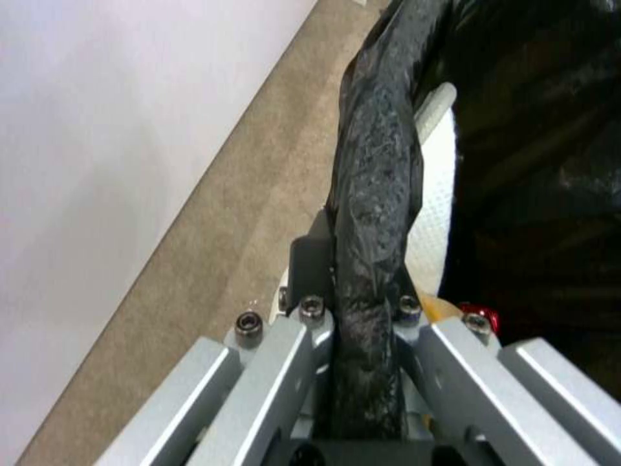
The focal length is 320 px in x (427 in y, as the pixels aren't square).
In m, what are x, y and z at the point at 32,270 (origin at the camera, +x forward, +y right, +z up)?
(0.348, -0.307, -0.032)

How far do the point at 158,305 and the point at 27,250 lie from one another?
233 mm

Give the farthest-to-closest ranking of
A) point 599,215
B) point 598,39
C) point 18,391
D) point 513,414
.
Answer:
1. point 18,391
2. point 599,215
3. point 598,39
4. point 513,414

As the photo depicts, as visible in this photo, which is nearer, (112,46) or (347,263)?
(347,263)

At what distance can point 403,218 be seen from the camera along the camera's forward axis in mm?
102

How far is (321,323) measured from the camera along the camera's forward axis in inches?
3.83

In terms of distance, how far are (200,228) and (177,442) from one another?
0.594m

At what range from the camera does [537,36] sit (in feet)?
0.499

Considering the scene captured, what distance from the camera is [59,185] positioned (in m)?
0.344

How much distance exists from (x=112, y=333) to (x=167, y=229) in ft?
0.548

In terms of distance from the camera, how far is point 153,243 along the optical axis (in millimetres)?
571

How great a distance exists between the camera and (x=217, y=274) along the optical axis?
1.951 feet

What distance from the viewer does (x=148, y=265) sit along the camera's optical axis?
0.574 m

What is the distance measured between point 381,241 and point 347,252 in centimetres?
1.1

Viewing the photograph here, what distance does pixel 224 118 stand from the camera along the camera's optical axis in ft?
2.225

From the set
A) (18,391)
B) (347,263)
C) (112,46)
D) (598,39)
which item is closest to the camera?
(347,263)

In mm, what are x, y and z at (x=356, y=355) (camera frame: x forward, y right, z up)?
(92, 14, -27)

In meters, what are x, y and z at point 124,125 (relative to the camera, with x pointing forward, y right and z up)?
(0.405, -0.238, 0.103)

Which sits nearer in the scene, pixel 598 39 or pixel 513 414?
pixel 513 414

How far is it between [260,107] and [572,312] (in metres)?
0.734

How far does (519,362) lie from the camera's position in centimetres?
7.8

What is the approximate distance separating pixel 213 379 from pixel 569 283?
0.683ft

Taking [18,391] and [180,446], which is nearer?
[180,446]
